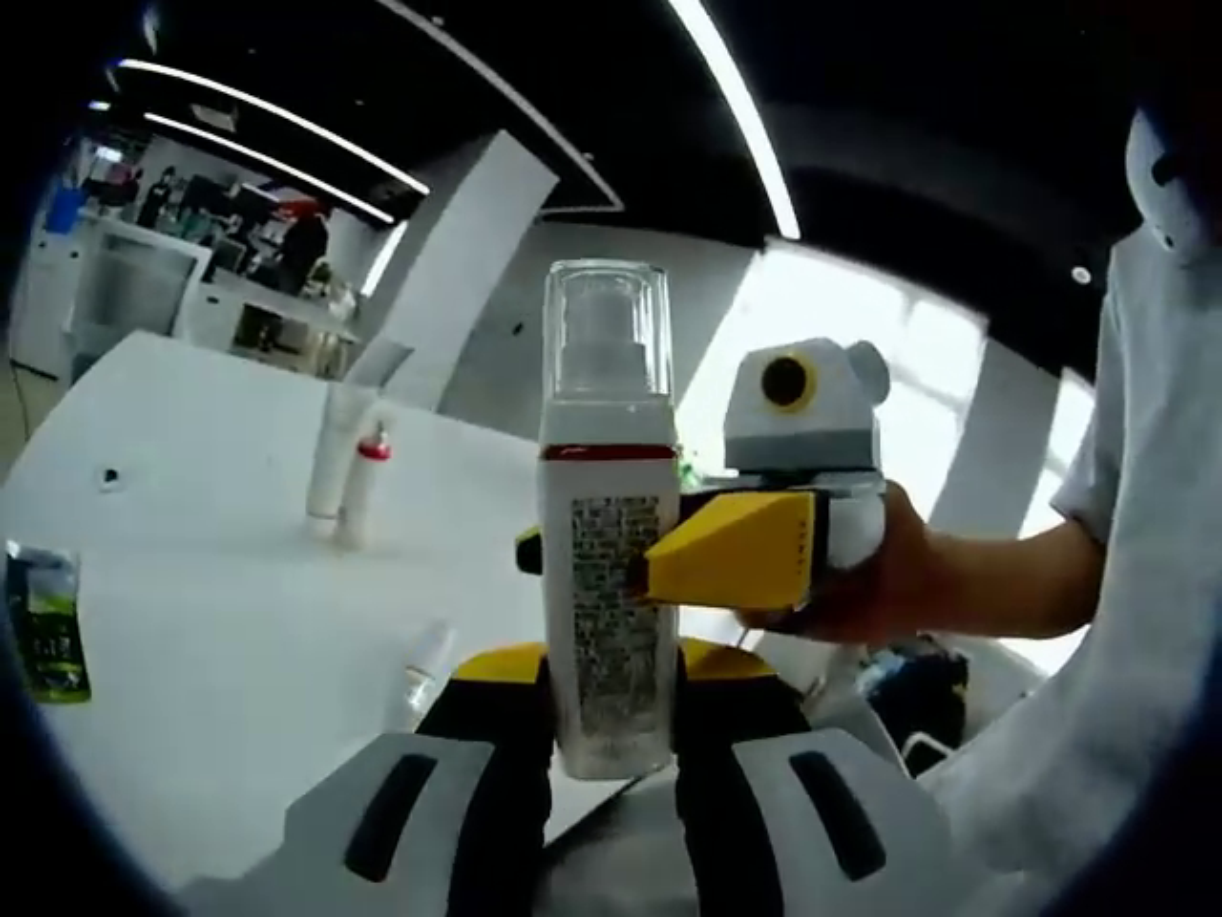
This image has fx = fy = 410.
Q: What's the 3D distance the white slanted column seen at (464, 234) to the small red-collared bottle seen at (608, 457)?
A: about 3.10 metres
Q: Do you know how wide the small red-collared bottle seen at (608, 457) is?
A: about 0.03 metres
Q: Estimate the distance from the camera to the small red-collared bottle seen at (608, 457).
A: about 0.08 metres
